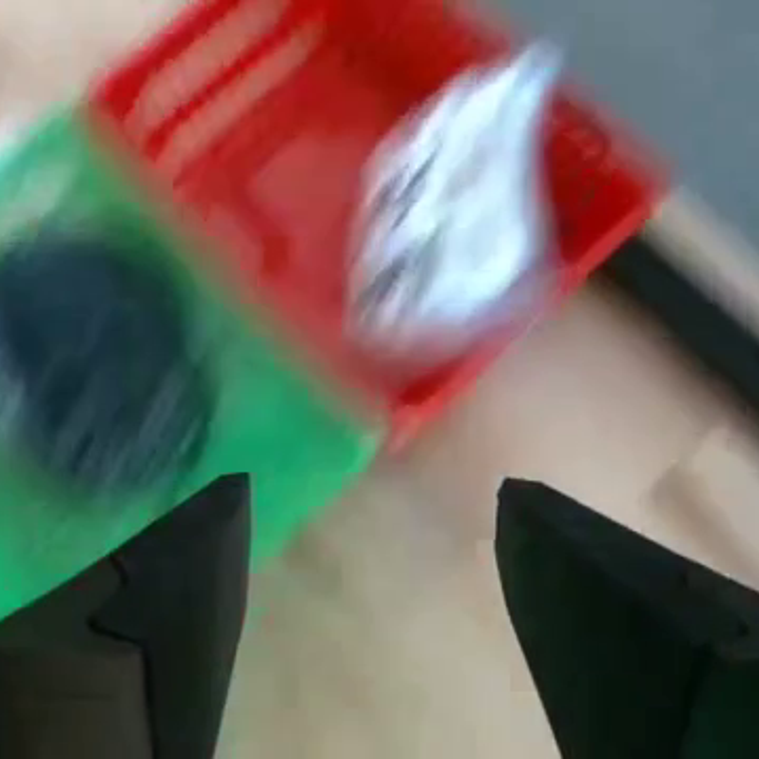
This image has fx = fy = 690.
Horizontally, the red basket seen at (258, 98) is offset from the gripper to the left.
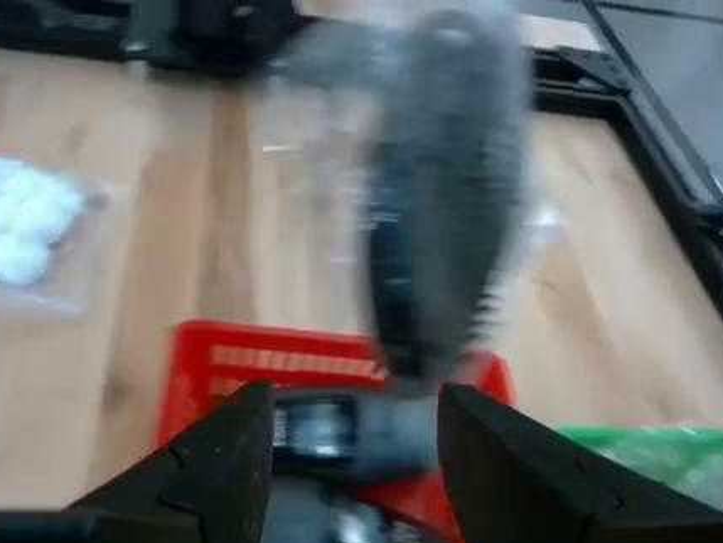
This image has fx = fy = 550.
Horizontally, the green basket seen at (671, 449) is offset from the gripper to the right.
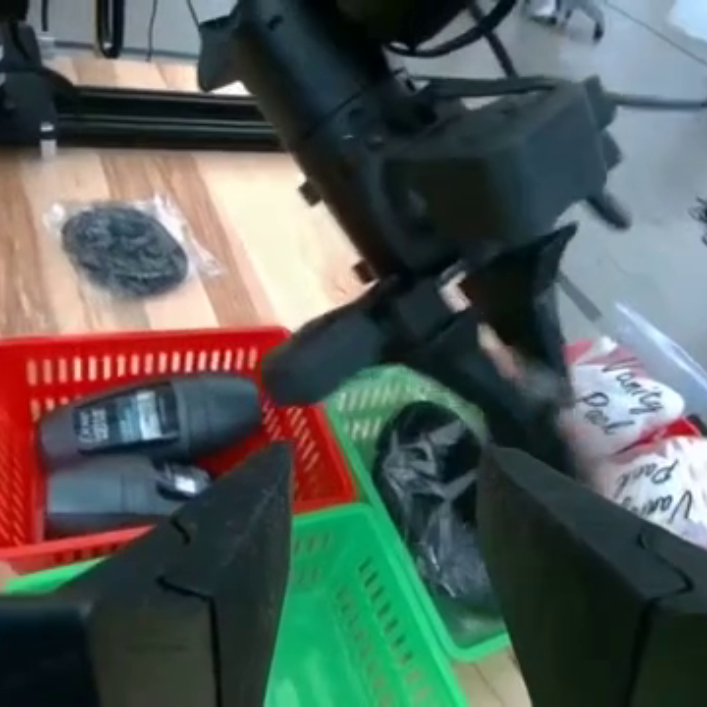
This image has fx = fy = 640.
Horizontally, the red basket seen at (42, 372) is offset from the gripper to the left.
